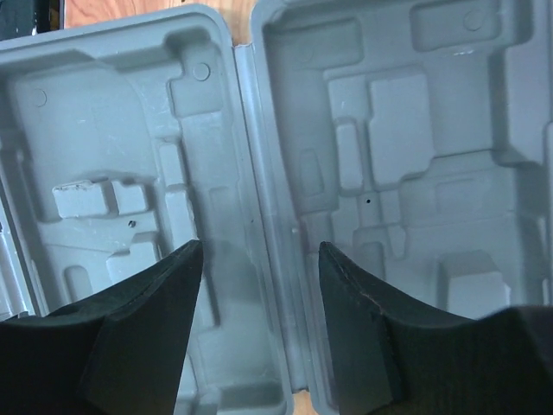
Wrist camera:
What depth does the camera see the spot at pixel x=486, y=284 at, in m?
0.157 metres.
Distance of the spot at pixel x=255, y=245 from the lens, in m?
0.158 metres.
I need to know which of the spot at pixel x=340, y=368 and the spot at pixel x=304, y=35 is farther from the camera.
The spot at pixel x=304, y=35.
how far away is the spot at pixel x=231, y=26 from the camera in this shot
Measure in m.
0.160 metres.
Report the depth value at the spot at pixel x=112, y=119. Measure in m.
0.168 metres.
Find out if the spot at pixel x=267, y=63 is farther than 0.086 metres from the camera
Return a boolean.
True
